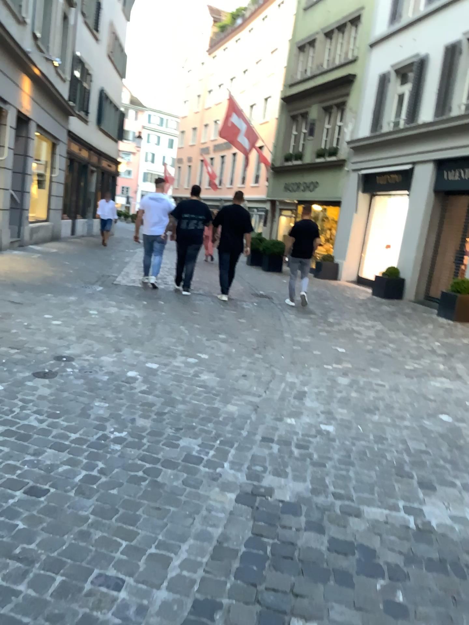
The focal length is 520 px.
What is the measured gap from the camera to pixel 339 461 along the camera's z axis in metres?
2.98

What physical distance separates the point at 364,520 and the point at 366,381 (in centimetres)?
244

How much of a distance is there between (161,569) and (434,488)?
1589 millimetres

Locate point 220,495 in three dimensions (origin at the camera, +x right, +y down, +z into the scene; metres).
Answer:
(-0.06, 0.89, 2.45)

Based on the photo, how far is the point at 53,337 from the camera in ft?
15.2

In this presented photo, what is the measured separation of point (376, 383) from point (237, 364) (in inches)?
49.6

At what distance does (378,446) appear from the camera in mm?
3258

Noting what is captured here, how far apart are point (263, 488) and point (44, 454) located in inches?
42.9

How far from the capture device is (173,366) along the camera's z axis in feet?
14.4

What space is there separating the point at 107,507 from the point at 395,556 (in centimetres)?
121

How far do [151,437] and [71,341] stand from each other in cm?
193

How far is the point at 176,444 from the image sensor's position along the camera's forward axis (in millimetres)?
2930

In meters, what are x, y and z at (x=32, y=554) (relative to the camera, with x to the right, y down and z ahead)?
(-0.71, 0.88, 1.85)

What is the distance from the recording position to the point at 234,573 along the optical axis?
1.93 meters

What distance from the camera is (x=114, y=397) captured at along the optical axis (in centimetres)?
345

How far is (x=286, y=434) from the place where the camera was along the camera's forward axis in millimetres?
3291

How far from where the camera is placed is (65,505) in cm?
217

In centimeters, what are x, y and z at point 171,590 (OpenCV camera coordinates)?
(-22, 98, 180)
